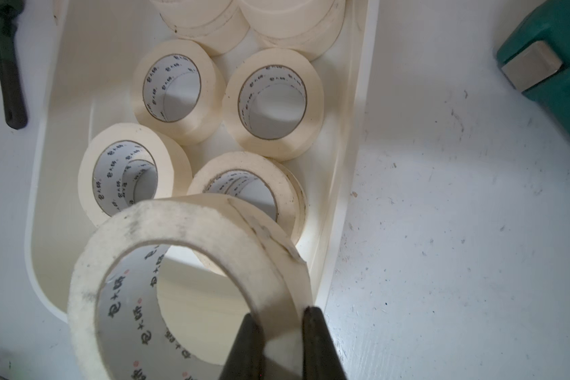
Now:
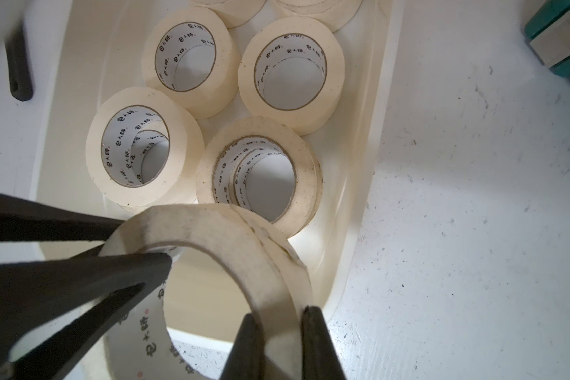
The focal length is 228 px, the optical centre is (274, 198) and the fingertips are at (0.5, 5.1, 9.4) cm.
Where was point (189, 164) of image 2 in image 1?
[176, 196]
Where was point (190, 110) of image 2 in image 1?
[178, 140]
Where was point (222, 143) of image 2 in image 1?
[207, 177]
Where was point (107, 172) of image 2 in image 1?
[98, 205]
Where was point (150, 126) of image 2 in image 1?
[139, 156]
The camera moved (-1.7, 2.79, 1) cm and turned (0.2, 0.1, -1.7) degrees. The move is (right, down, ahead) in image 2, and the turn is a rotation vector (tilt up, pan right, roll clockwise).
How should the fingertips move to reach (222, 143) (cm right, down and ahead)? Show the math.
In image 1: (207, 177)
Lens distortion: small, but non-square pixels can throw off triangulation
Depth: about 21.7 cm
Right of the camera: about -5.0 cm
Down from the camera: about -4.9 cm
From the fingertips = (right, down, depth) - fingertips = (-5.0, -4.9, 21.7) - (0.5, 5.1, 9.4) = (-5.5, -10.0, 12.3) cm
Between the fingers? no
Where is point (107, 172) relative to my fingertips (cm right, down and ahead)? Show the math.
In image 1: (98, 205)
Lens distortion: small, but non-square pixels can throw off triangulation
Depth: about 23.8 cm
Right of the camera: about -17.6 cm
Down from the camera: about -2.5 cm
From the fingertips = (right, down, depth) - fingertips = (-17.6, -2.5, 23.8) - (0.5, 5.1, 9.4) = (-18.1, -7.6, 14.4) cm
Between the fingers? no
